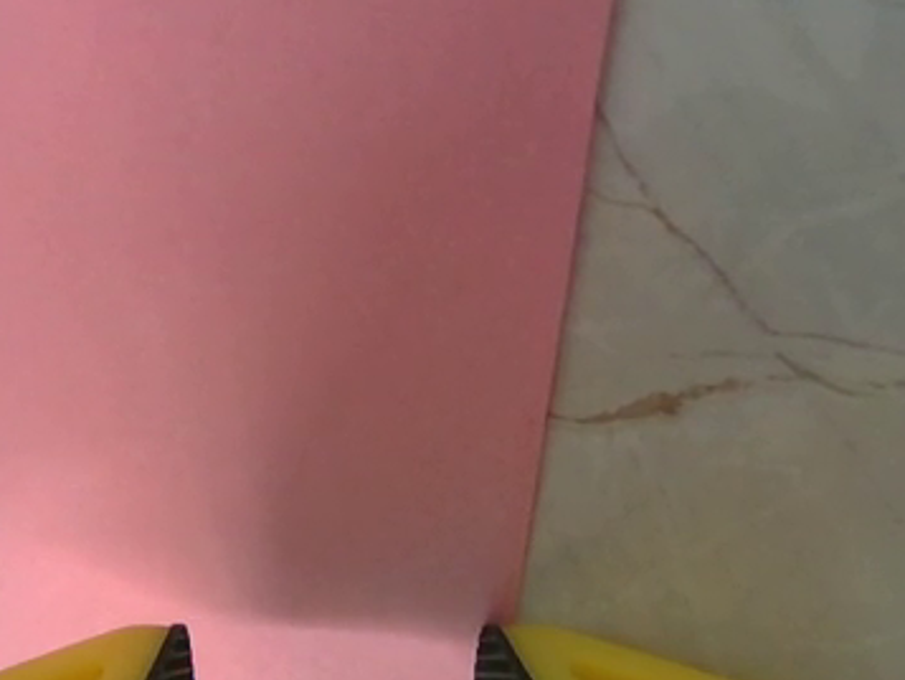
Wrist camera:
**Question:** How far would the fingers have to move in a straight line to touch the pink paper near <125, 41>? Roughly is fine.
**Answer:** I'd put it at 6 cm.

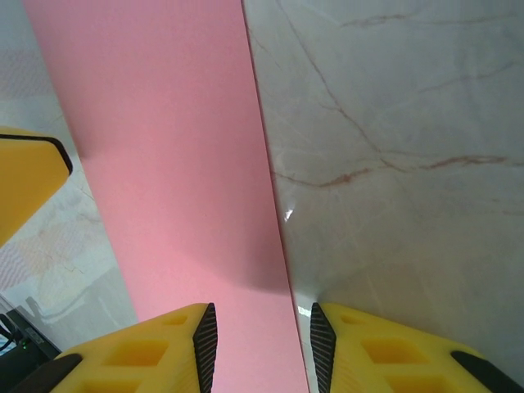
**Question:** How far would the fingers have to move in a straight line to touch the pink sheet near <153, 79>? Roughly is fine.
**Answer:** I'd put it at 8 cm.

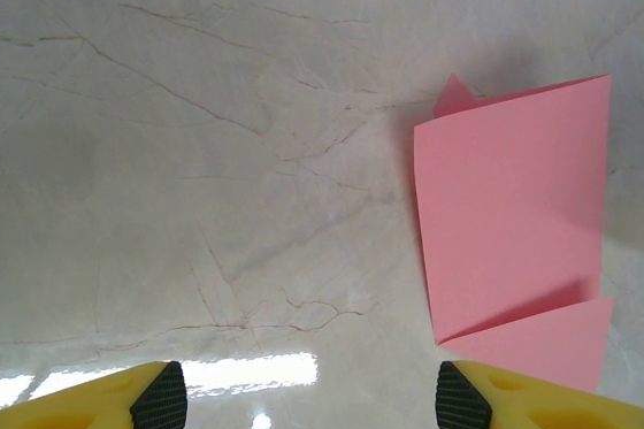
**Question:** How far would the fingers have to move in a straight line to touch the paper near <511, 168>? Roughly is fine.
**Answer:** I'd put it at 15 cm.

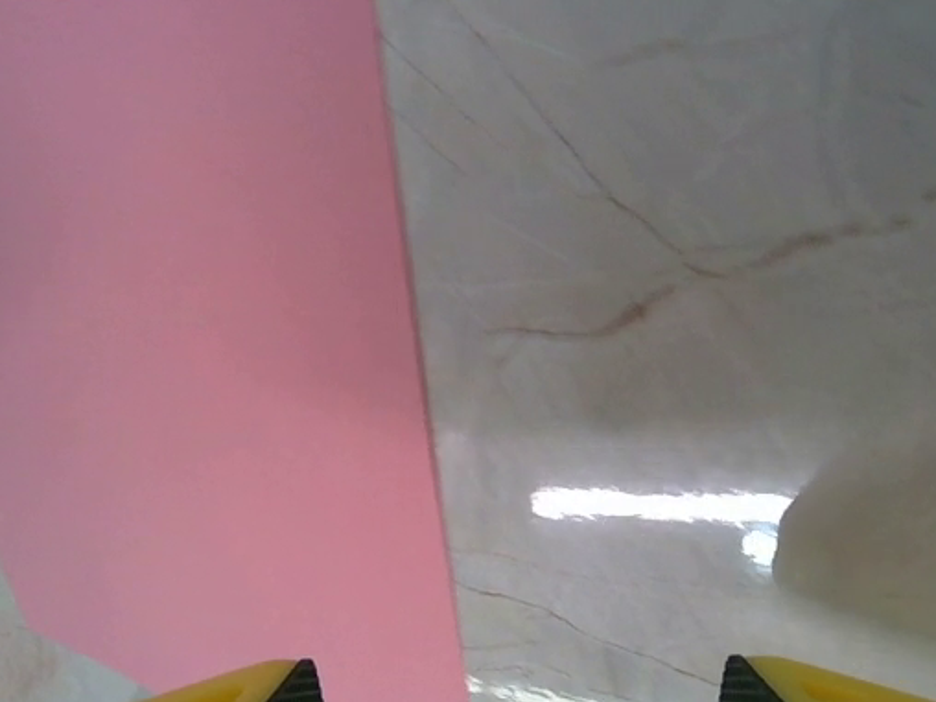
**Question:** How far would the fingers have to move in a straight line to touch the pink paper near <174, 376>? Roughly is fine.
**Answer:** I'd put it at 11 cm.

